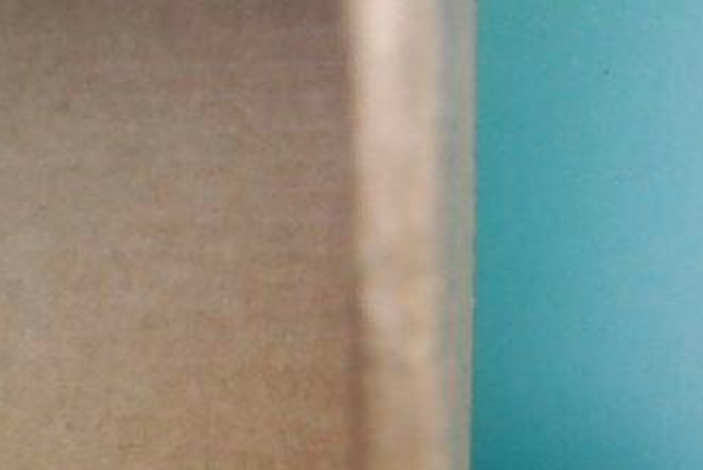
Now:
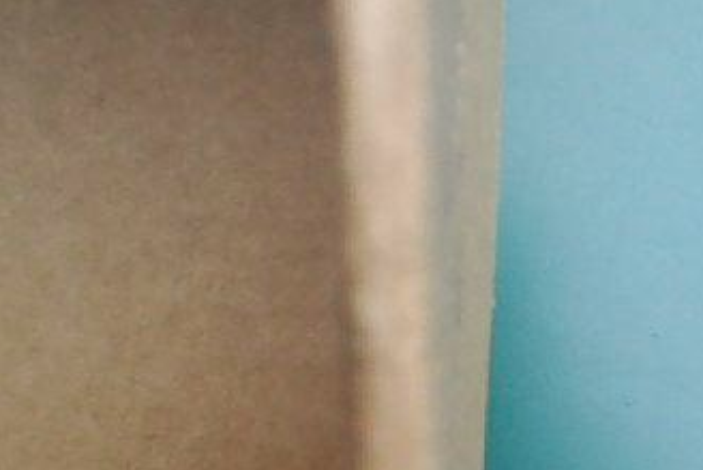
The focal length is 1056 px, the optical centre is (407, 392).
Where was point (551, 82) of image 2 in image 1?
[632, 340]
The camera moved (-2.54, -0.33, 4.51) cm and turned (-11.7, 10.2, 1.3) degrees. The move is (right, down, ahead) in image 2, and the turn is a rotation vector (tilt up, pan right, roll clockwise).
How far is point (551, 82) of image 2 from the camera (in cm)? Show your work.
Match in image 1: (632, 340)
Lens distortion: small
With the camera's turn undone = (632, 340) rotated by (11.7, -10.2, -1.3) degrees = (440, 119)
Disparity in x = 440 − 551 = -111 px
Pixels from centre = 440 − 407 = 33 px
Depth = (focal length × move right − pixels from centre × move ahead) / disparity = (1056 × (-2.54) − 33 × 4.51) / (-111) = (-2682.24 − 148.83) / (-111) = -2831.07 / (-111) = 25.5 cm
